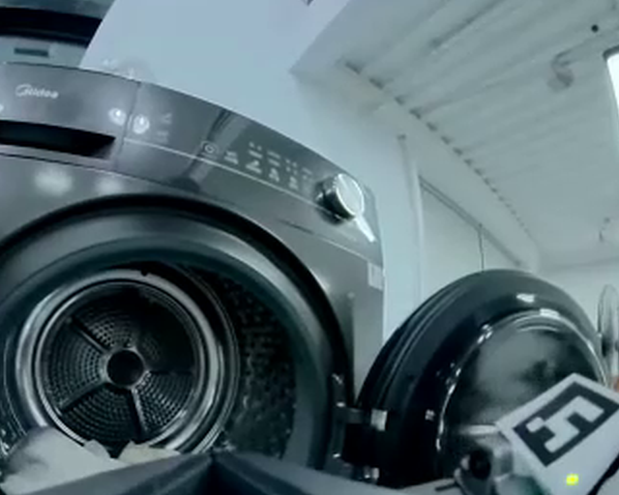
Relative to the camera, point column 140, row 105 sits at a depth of 26.1cm.
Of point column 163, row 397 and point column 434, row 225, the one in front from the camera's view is point column 163, row 397.
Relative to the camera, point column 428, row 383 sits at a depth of 33.5cm.
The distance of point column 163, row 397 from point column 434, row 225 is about 278.5cm.
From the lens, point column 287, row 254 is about 33.3cm away.
